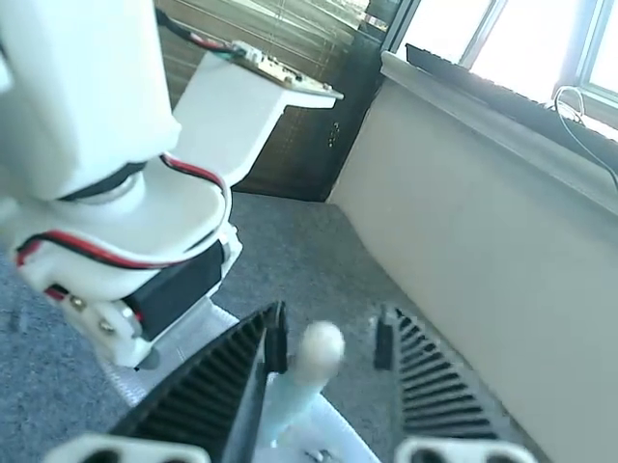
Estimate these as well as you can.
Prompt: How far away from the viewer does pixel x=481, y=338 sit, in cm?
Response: 54.6 centimeters.

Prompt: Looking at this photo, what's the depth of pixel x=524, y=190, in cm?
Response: 51.8 centimeters.

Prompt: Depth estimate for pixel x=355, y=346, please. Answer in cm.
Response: 49.3 centimeters.

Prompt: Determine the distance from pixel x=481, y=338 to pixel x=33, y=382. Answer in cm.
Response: 47.0 centimeters.

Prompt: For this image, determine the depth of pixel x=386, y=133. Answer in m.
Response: 0.729 meters.

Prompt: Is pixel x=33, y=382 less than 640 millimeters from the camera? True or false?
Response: True.

